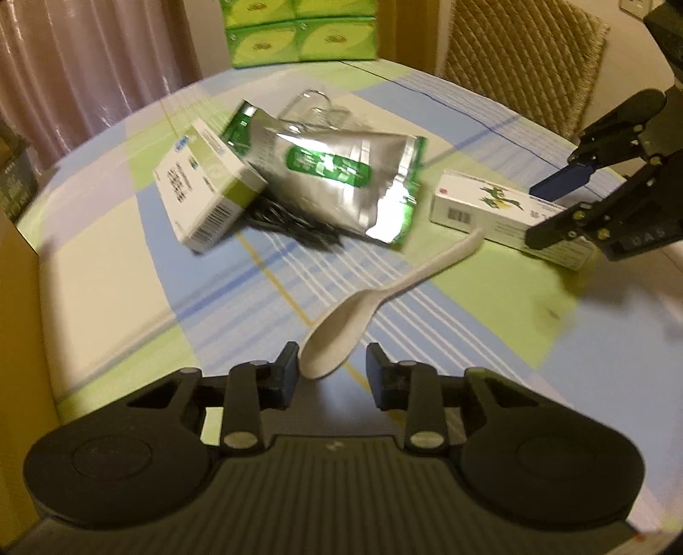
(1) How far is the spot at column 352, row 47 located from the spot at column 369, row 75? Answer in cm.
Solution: 8.2 cm.
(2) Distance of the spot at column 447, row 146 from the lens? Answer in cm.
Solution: 28.7 cm.
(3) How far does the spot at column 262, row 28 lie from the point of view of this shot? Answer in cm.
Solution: 41.4 cm.
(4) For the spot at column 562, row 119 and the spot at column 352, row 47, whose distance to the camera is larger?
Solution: The spot at column 562, row 119.
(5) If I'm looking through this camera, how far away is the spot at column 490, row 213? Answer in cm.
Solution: 19.5 cm.
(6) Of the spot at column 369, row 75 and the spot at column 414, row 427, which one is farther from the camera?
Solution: The spot at column 369, row 75.
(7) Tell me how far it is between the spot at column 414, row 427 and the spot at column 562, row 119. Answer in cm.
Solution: 82.3 cm.
